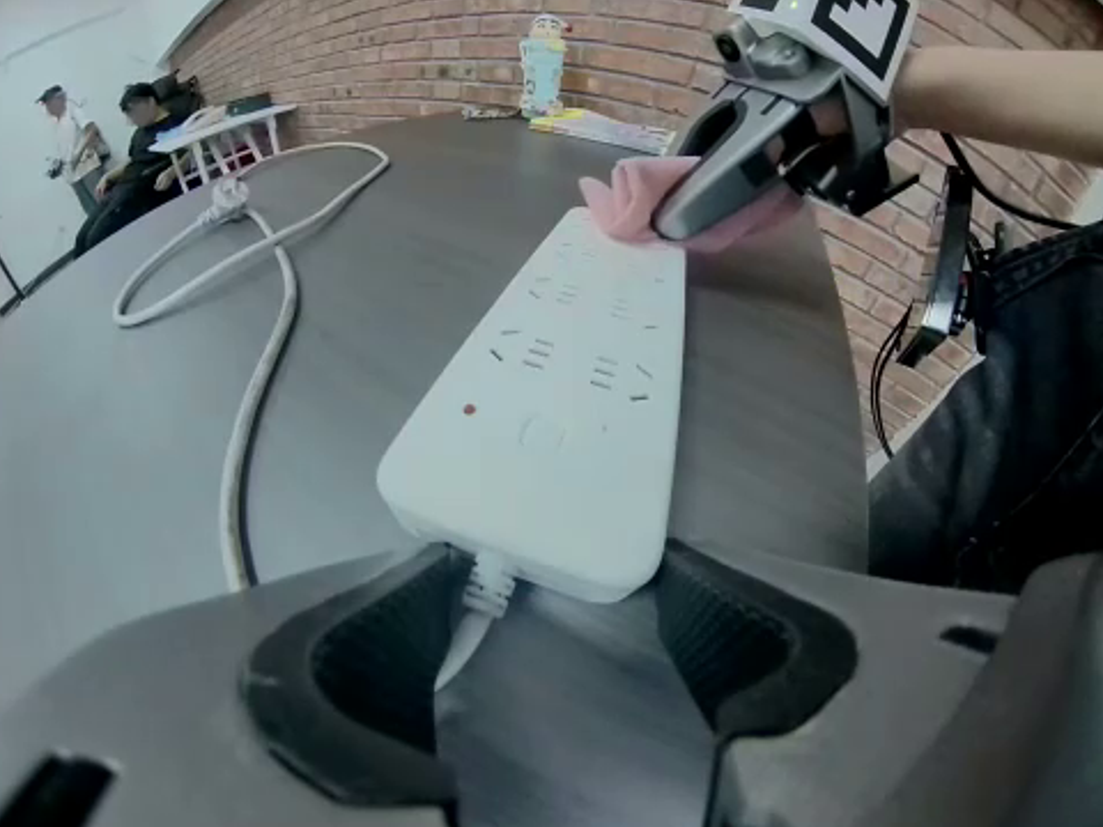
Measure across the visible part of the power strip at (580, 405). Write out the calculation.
Actual size ≈ 8.3 cm
Endpoints: (457, 356), (676, 444)
Size in the image = √((676 − 457)² + (444 − 356)²) = 236 px
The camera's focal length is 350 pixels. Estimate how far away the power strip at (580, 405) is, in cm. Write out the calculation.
Depth = focal length × actual size / size in the image = 350 × 8.3 / 236 = 12.3 cm
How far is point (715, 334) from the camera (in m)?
0.20
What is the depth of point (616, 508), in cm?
9.3
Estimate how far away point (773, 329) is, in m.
0.21
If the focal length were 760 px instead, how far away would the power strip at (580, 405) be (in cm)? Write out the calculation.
Depth = focal length × actual size / size in the image = 760 × 8.3 / 236 = 26.7 cm
